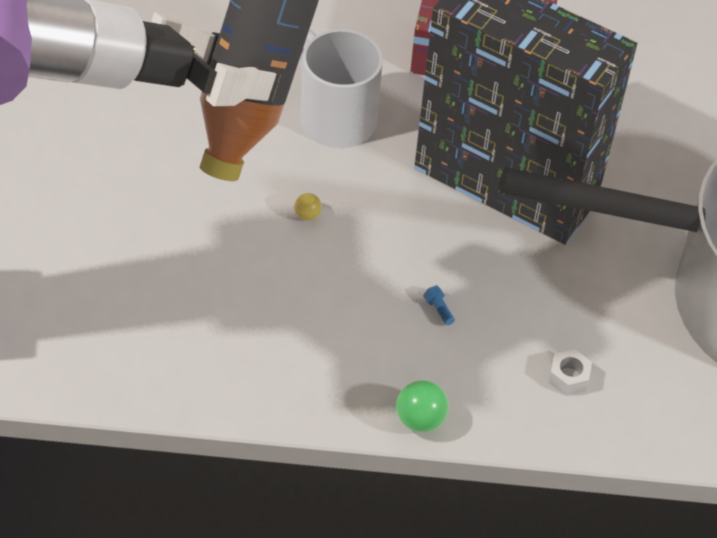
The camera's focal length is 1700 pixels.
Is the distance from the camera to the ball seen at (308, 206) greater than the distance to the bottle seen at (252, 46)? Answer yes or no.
Yes

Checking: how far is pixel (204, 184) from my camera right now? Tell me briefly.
154 cm or so.

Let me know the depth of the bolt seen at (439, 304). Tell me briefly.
It's roughly 146 cm from the lens.

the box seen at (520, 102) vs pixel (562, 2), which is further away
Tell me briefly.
Pixel (562, 2) is the farther one.

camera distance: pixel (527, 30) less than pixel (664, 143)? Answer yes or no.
Yes

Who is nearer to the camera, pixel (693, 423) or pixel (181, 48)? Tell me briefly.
That's pixel (181, 48).

